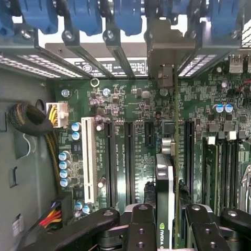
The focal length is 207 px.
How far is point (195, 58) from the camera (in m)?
0.127
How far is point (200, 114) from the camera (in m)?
0.214
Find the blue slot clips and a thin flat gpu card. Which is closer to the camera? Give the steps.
Blue slot clips: at (130, 16), depth ≈ 8.7 cm
Thin flat gpu card: at (164, 188), depth ≈ 13.3 cm
Comparison: 8.7 < 13.3
Closer to the camera: blue slot clips
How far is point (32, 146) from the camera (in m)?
0.170
